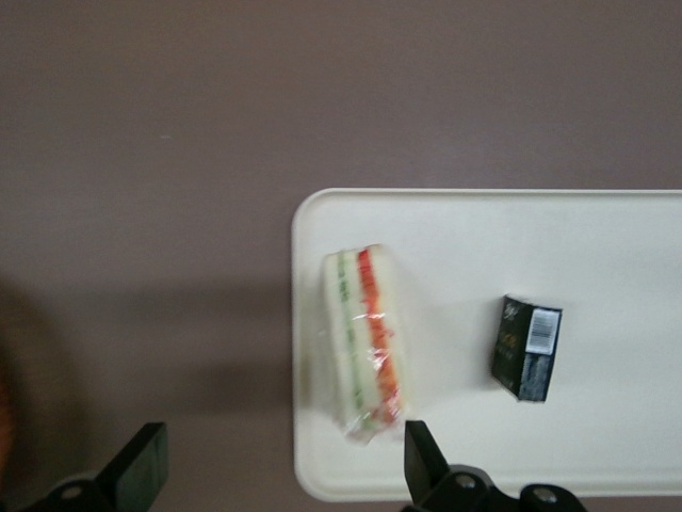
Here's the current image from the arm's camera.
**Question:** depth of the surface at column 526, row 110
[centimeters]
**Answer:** 34.8

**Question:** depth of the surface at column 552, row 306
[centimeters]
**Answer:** 35.7

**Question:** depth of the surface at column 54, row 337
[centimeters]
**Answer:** 35.0

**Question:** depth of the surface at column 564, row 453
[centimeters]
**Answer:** 36.5

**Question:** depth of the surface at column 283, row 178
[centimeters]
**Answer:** 34.7

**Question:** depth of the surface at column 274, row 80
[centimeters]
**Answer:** 34.3

